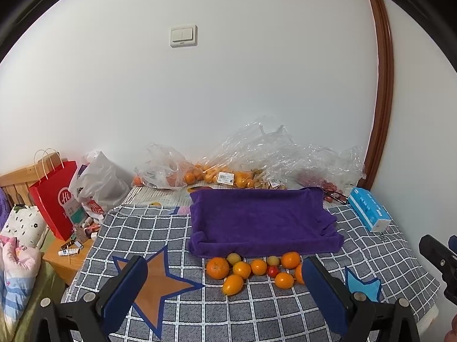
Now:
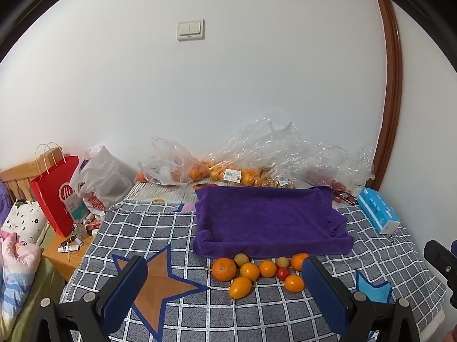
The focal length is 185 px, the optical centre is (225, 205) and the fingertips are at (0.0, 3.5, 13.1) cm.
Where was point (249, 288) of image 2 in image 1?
[241, 285]
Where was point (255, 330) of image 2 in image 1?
[248, 325]
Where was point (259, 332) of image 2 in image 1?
[251, 326]
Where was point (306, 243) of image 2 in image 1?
[296, 243]
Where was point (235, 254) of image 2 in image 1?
[228, 254]
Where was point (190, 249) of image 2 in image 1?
[186, 250]
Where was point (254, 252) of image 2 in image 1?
[246, 251]
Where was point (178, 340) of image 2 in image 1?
[176, 335]
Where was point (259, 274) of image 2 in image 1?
[250, 272]
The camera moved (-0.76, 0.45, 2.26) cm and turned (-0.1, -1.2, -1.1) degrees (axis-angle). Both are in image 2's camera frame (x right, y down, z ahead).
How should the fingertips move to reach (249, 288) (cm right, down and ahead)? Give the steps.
Match in image 1: (241, 285)
Lens distortion: small
Without the rotation = (241, 285) rotated by (0.1, 1.2, 1.1) degrees = (243, 285)
Disparity in x = 243 − 249 = -6 px, too small to triangulate
Depth by eye ≈ 27.6 cm
Right of the camera ≈ 4.0 cm
Down from the camera ≈ 13.5 cm
Offset = (right, down, depth) − fingertips = (4.0, 13.5, 27.6) − (0.0, 3.5, 13.1) = (4.0, 10.0, 14.5) cm
Between the fingers? no
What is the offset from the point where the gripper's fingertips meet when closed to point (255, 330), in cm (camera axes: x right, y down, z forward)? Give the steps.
Match in image 1: (248, 325)
Lens distortion: too large to triangulate
Depth by eye ≈ 22.6 cm
Right of the camera ≈ 4.6 cm
Down from the camera ≈ 18.8 cm
Offset = (right, down, depth) − fingertips = (4.6, 18.8, 22.6) − (0.0, 3.5, 13.1) = (4.6, 15.3, 9.5) cm
Between the fingers? no
